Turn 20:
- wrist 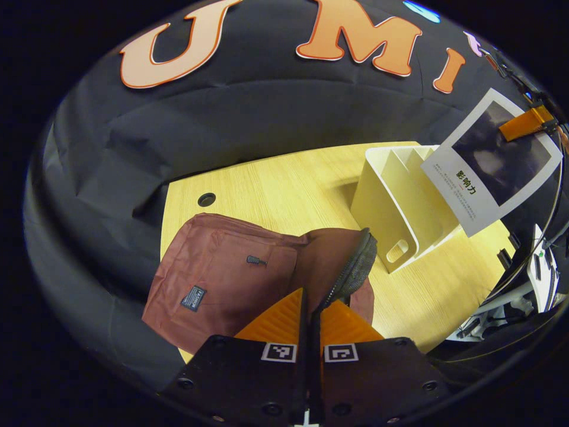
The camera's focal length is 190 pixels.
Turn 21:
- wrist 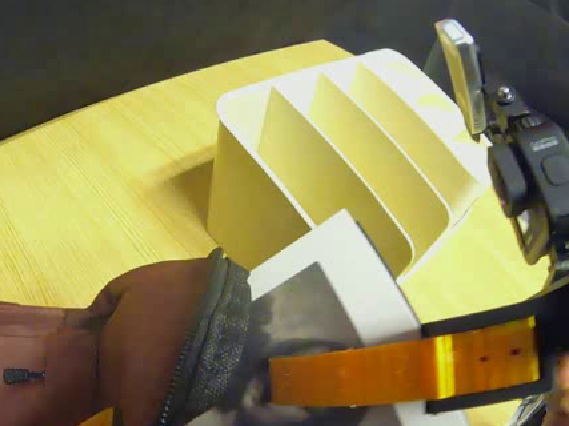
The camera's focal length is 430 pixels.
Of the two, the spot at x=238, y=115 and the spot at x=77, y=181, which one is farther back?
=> spot at x=77, y=181
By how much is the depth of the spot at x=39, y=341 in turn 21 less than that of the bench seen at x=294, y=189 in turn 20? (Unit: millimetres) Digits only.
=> 263
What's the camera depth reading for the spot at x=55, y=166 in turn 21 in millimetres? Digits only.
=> 541
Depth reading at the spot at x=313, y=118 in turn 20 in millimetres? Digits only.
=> 513
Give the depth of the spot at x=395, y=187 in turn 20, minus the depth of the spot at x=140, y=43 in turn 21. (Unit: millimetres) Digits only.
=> -169
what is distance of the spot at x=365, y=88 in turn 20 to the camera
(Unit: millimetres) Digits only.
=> 417
